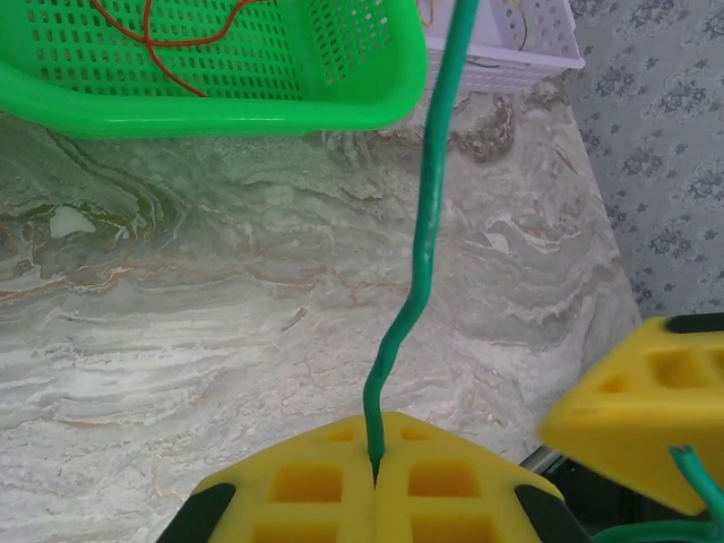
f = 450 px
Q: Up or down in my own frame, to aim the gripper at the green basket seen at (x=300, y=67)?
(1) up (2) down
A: 1
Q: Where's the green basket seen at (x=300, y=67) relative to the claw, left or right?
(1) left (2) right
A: 1
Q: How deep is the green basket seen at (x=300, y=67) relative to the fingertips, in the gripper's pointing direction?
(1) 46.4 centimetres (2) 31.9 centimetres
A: 2
